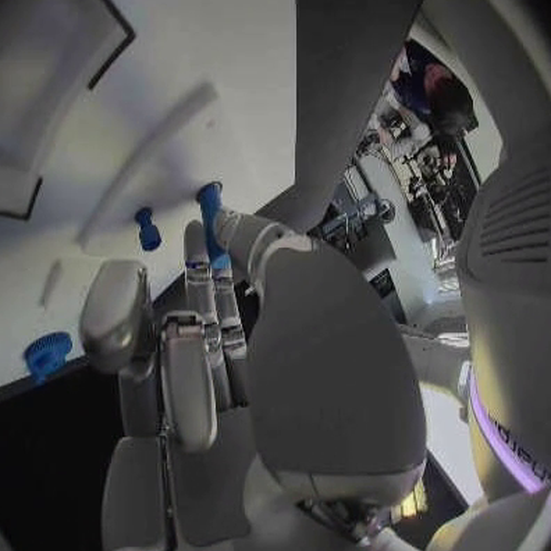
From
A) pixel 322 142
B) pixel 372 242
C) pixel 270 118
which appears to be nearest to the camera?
pixel 270 118

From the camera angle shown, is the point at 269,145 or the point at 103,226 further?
the point at 269,145

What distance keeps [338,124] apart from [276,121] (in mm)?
94

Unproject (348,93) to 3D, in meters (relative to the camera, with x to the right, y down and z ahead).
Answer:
(0.067, -0.132, 0.136)

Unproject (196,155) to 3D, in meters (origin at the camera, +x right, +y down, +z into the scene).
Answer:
(-0.047, -0.060, 0.100)

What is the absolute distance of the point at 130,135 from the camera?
0.203ft

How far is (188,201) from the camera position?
126 millimetres

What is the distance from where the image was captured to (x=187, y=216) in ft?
0.46

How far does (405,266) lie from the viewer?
2.51 meters

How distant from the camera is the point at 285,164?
183 millimetres

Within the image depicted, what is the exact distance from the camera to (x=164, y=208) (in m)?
0.11

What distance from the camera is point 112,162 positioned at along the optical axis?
64 millimetres

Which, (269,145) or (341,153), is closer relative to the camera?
(269,145)

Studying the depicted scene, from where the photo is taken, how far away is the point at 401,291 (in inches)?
100.18

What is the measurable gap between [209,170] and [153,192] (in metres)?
0.04

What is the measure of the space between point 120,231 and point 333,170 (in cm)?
29.2
